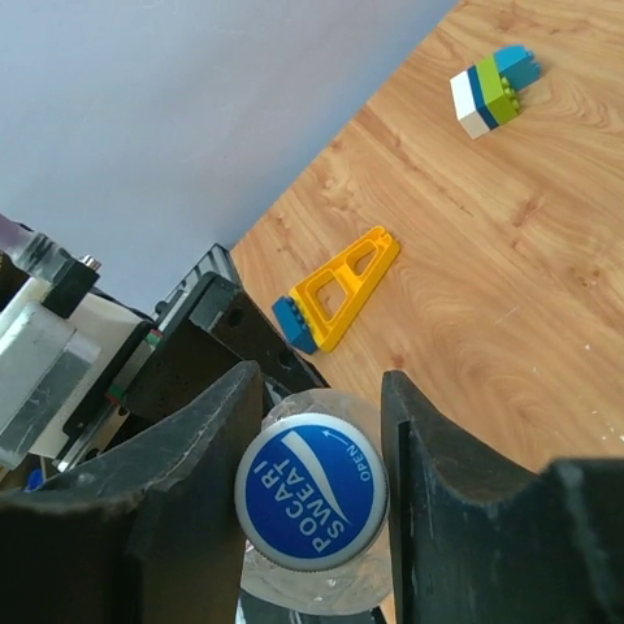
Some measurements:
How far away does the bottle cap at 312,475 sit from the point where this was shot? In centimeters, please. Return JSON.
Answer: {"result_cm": 10.1}
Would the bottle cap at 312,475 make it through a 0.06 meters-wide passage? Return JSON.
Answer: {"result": true}
